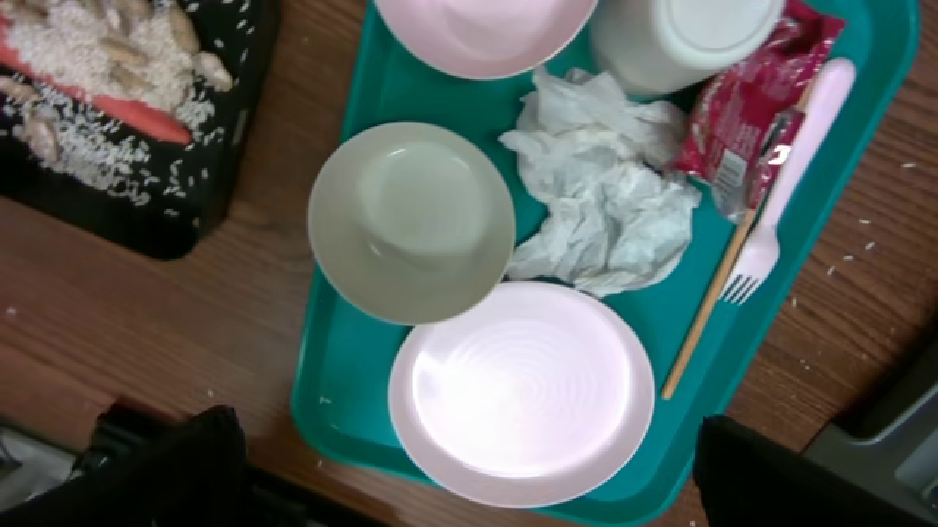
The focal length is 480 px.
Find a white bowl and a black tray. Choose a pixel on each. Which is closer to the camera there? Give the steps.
White bowl: at (522, 388), depth ≈ 35.3 cm
Black tray: at (161, 234), depth ≈ 32.1 cm
Compare the depths: 32.1 < 35.3
Answer: black tray
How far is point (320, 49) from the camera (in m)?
0.291
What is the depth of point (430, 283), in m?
0.315
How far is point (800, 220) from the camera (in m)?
0.300
